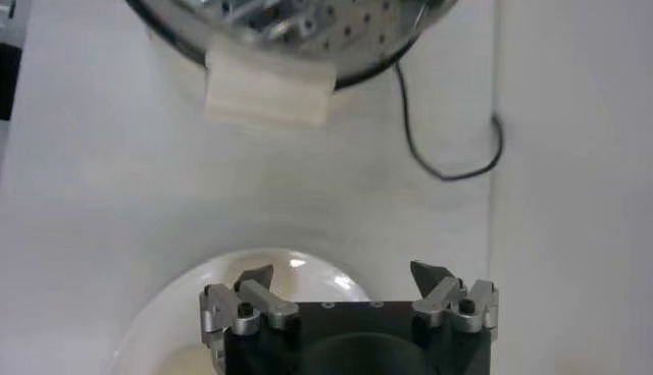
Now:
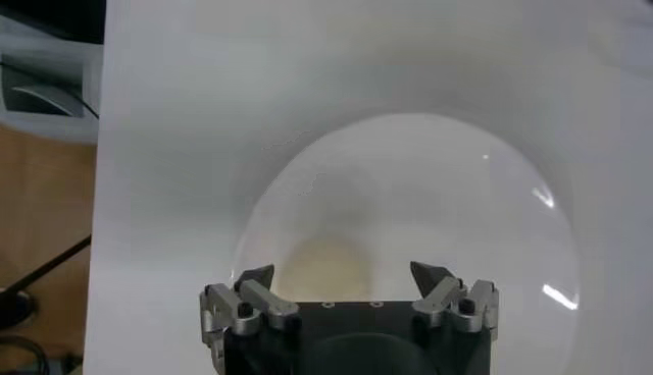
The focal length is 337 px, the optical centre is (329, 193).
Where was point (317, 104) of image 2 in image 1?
[191, 232]
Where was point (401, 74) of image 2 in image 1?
[261, 207]
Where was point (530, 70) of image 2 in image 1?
[361, 202]
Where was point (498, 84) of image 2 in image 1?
[337, 213]
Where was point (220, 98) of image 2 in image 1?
[107, 229]
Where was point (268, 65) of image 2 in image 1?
[150, 202]
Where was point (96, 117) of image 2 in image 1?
out of view
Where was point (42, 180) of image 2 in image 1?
out of view
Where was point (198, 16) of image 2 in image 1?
[90, 162]
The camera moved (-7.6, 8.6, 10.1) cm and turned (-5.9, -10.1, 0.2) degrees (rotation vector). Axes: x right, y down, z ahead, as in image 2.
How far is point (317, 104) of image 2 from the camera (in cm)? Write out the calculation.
Same point in image 1: (191, 232)
Lens distortion: small
Corrected for the turn = (191, 232) rotated by (5.9, 10.1, -0.2) degrees = (257, 196)
Parallax in y = 196 - 104 = 92 px
Pixels from centre = 196 - 193 = 3 px
Depth = (focal length × move down - pixels from centre × move ahead) / parallax = (337 × 8.6 - 3 × 10.1) / 92 = (2898.2 - 30.3) / 92 = 2867.9 / 92 = 31.2 cm
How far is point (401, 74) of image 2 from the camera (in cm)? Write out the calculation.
Same point in image 1: (261, 207)
Lens distortion: small
Corrected for the turn = (261, 207) rotated by (5.9, 10.1, -0.2) degrees = (321, 172)
Parallax in y = 172 - 74 = 98 px
Pixels from centre = 172 - 193 = -21 px
Depth = (focal length × move down - pixels from centre × move ahead) / parallax = (337 × 8.6 - (-21) × 10.1) / 98 = (2898.2 - (-212.1)) / 98 = 3110.3 / 98 = 31.7 cm
